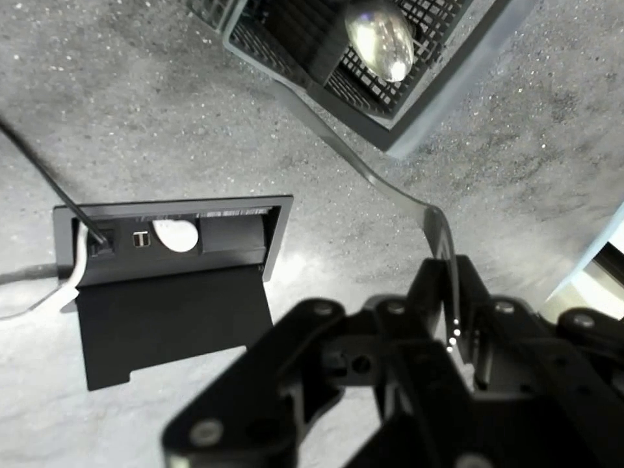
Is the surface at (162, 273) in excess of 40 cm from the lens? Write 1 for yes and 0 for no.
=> 1
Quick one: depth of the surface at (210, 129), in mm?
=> Roughly 438 mm
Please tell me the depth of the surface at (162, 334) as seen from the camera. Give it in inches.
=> Roughly 20 in
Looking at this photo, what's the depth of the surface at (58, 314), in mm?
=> Roughly 506 mm
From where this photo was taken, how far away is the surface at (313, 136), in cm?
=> Roughly 49 cm
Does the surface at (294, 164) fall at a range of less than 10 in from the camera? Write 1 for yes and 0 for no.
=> 0
